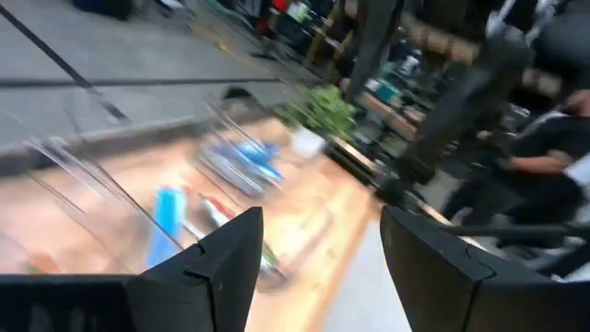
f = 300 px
In camera coordinates, the surface at (38, 37) has a depth of 202.9 centimetres.
The image puts the surface at (148, 115) at a depth of 201.2 centimetres.
The straight-line distance between the surface at (49, 228) and the surface at (190, 164) is 21.2 centimetres.
The surface at (509, 37) appears at a camera distance of 20.2 centimetres.
